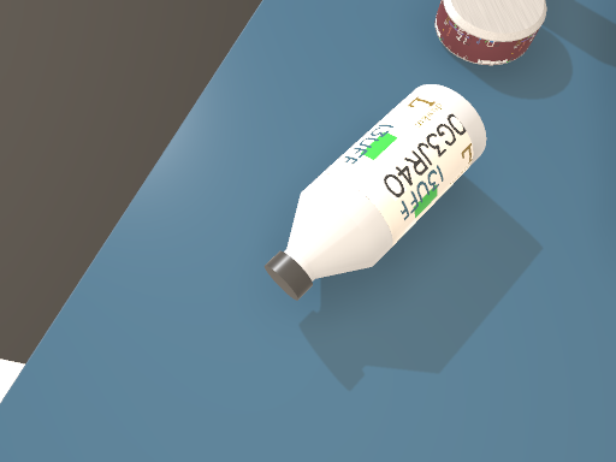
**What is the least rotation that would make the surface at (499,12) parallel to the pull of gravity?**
90°

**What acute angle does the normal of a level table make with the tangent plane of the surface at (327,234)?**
57°

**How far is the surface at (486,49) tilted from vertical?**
0°

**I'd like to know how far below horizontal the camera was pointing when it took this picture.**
67°

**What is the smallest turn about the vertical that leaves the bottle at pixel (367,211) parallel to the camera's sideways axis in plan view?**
46°

